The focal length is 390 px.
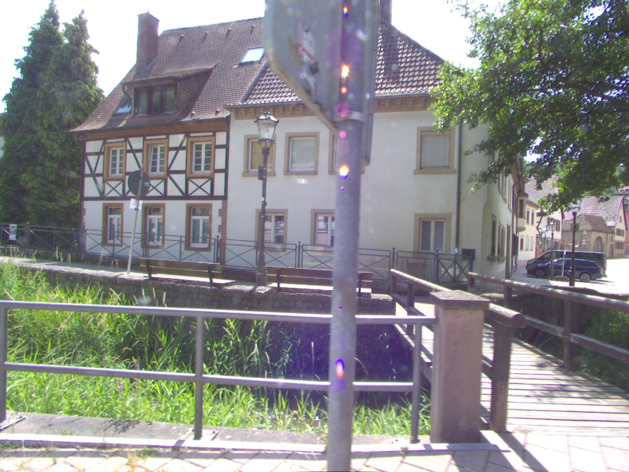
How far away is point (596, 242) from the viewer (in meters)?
63.5

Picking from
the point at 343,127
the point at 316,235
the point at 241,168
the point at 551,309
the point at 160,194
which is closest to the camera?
the point at 343,127

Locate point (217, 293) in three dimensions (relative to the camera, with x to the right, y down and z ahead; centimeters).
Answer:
(-187, 108, 765)

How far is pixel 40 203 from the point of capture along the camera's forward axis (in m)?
20.6

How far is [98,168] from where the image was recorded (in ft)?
61.5

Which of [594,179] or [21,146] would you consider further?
[21,146]

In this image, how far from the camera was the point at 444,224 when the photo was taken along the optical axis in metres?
13.3

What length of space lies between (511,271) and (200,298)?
78.0 ft

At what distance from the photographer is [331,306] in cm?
728

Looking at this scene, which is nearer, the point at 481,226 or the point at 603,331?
the point at 603,331

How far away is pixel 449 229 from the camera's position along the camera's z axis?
43.0ft

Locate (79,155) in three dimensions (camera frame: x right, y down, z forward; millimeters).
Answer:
(-12111, -4007, 20805)

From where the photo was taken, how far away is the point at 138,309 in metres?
8.32

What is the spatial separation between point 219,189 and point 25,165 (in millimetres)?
12199

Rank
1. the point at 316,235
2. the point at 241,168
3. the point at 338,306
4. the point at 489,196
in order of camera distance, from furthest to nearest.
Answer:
the point at 241,168 > the point at 316,235 > the point at 489,196 > the point at 338,306

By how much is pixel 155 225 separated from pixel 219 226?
346cm

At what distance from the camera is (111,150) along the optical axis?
18.6 metres

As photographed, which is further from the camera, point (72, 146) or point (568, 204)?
point (72, 146)

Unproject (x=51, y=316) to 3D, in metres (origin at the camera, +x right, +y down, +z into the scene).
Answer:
(-5.16, 1.53, 7.90)

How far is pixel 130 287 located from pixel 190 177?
8.89 metres

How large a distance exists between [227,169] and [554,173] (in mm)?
11717

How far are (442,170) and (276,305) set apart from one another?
27.9ft

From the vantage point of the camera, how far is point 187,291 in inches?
312
